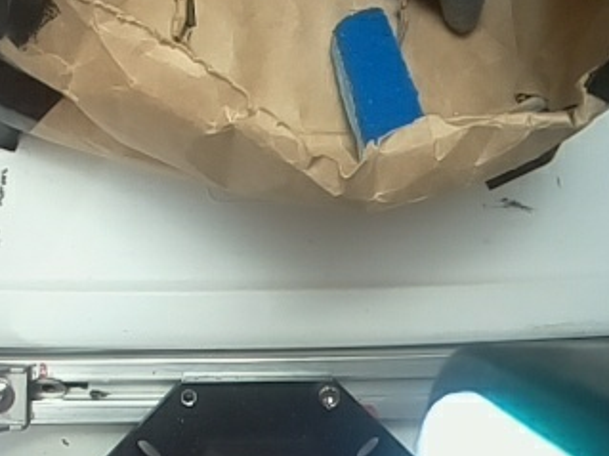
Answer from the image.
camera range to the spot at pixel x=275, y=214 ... 12 inches.
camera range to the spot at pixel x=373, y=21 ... 11 inches.
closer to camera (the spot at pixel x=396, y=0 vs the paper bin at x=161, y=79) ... The paper bin at x=161, y=79.
